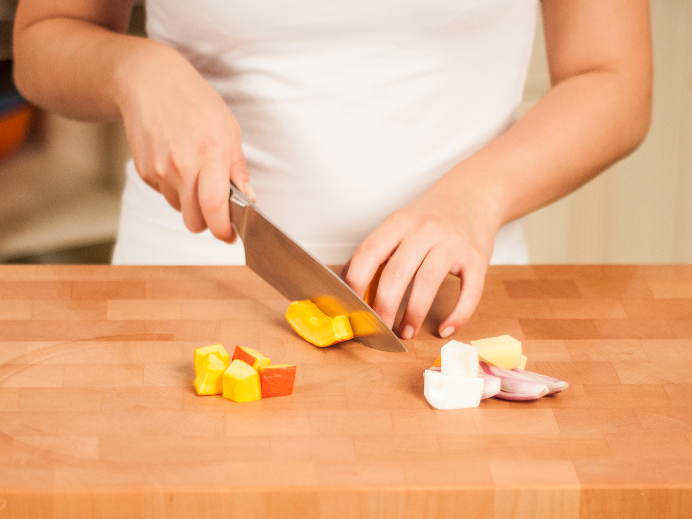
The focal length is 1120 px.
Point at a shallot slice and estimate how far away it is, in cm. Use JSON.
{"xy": [515, 383], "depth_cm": 90.1}
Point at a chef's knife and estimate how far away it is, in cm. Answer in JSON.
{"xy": [303, 274], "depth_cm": 99.0}
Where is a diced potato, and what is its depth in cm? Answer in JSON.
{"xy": [499, 351], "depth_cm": 93.2}
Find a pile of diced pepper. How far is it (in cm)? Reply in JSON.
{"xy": [241, 374], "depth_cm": 89.0}
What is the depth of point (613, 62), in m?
1.138
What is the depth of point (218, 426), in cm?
86.4
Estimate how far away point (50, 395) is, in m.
0.892
